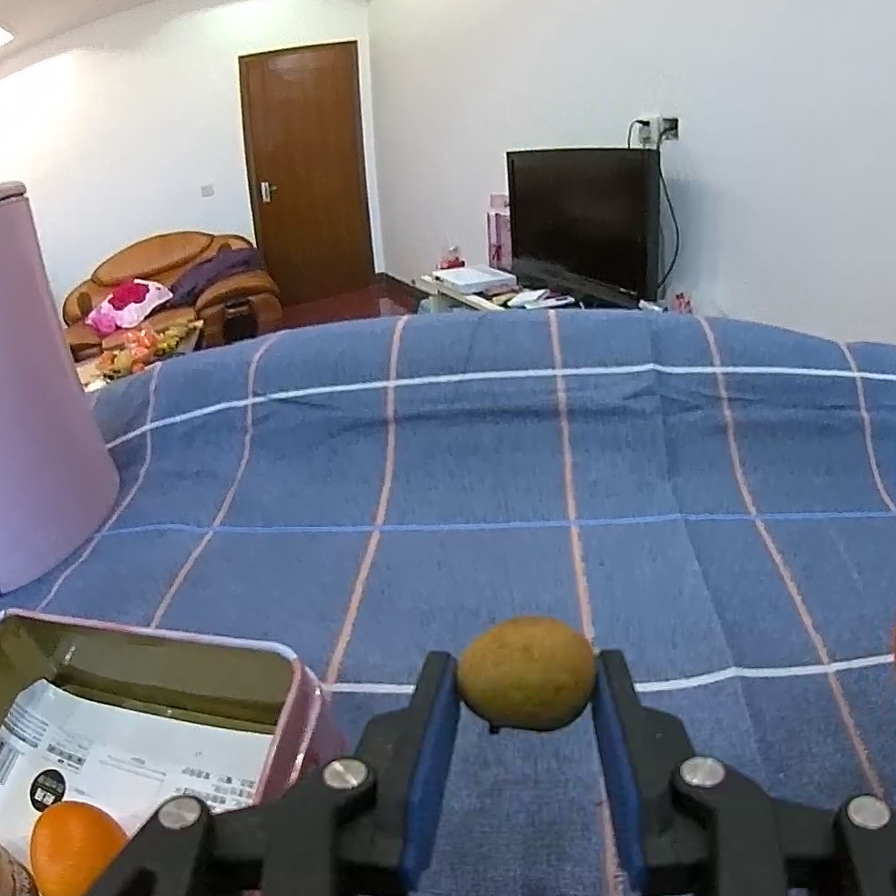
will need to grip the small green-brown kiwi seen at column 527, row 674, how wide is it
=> 2.8 cm
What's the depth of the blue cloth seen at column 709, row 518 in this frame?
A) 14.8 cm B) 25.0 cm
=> B) 25.0 cm
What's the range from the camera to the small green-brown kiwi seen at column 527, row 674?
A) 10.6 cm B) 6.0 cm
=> A) 10.6 cm
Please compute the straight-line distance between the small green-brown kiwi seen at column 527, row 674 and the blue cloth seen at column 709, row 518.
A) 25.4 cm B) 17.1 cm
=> B) 17.1 cm
